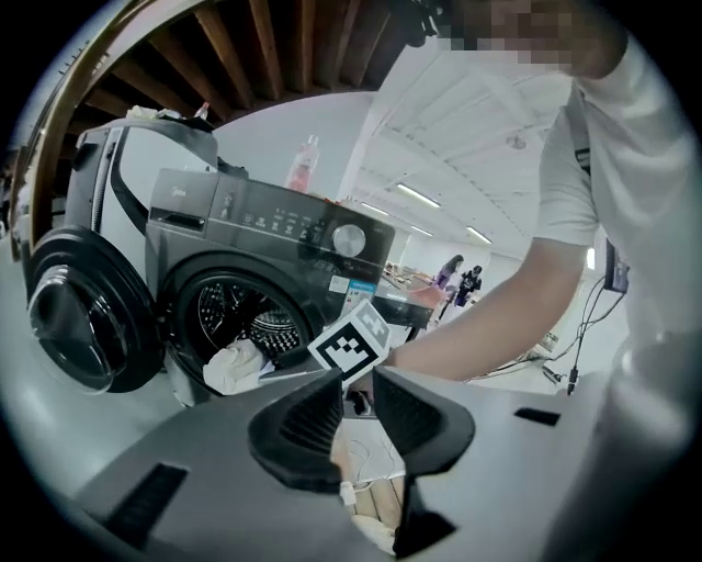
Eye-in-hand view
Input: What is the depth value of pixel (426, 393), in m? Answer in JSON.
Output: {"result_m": 0.06}
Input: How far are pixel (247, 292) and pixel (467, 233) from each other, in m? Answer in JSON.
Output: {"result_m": 5.74}
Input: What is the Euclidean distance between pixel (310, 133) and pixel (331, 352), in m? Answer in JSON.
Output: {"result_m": 1.96}
